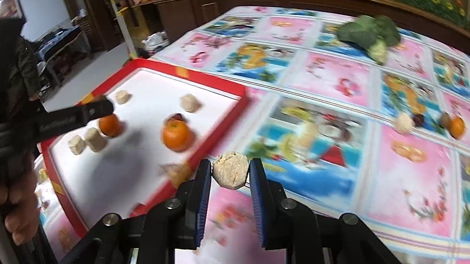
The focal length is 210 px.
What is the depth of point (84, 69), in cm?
271.5
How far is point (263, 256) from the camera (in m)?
0.134
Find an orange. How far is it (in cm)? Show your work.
Location: (176, 135)
Opposite edges: (161, 130), (192, 140)
Span in pixels = sqrt((192 - 161)^2 + (140 - 130)^2) = 33 px
Actual span ≈ 3.6 cm
Distance = focal length * actual span / span in pixels = 210 * 3.6 / 33 = 22.9 cm
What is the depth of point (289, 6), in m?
1.095
